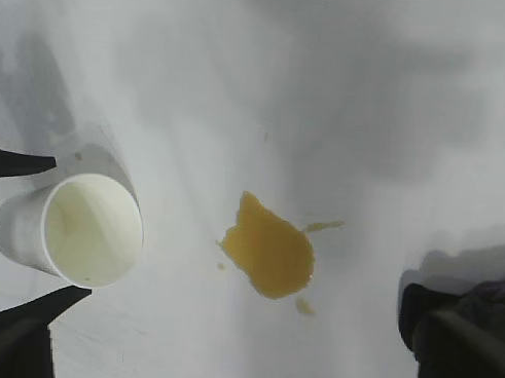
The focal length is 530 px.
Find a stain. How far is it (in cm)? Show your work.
Pixel: (265, 246)
Endpoints: (233, 227), (307, 282)
Size in the image = sqrt((307 - 233)^2 + (282 - 227)^2) = 92 px
True size ≈ 5.2 cm
Distance = focal length * true size / size in the image = 530 * 5.2 / 92 = 30.0 cm
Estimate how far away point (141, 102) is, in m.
0.316
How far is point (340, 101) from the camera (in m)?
0.252
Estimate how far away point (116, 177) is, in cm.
33.7
